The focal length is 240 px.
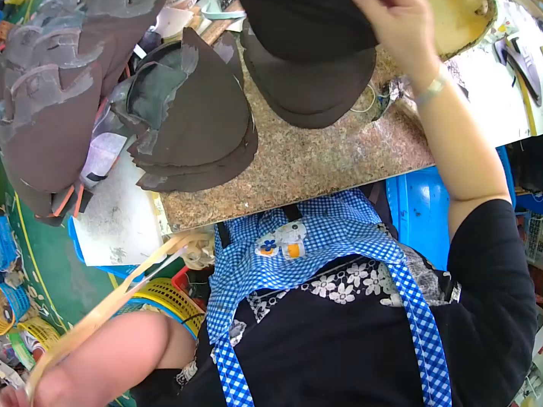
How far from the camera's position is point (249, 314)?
0.21m

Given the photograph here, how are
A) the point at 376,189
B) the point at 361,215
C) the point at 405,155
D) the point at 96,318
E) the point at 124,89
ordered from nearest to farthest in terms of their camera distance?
the point at 96,318
the point at 124,89
the point at 405,155
the point at 361,215
the point at 376,189

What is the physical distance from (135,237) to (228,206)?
174mm

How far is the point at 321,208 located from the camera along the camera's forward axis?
39.9cm

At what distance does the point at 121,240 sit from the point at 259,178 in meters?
0.26

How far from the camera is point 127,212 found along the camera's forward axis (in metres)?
0.34

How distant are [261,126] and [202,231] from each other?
28.0 centimetres

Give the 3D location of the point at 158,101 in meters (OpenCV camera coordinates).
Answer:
(-0.159, -0.147, 0.287)

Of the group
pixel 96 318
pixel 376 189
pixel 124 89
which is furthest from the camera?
pixel 376 189

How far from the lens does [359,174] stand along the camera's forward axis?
0.33 m

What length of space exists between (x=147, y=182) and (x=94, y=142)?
109 millimetres

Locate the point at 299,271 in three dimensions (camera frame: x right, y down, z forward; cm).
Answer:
(2.8, 6.8, 23.0)

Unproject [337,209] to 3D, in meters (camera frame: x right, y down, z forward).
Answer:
(0.114, 0.010, 0.396)

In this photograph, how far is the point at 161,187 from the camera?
1.100ft

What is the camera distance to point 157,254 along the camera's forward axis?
32.6 centimetres

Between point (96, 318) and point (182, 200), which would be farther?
point (182, 200)

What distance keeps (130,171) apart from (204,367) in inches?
11.91

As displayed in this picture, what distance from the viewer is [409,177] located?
60.1 centimetres

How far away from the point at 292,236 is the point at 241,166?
121 mm

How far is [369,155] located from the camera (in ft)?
1.07

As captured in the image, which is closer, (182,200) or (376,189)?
(182,200)

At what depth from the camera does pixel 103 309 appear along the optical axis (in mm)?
189
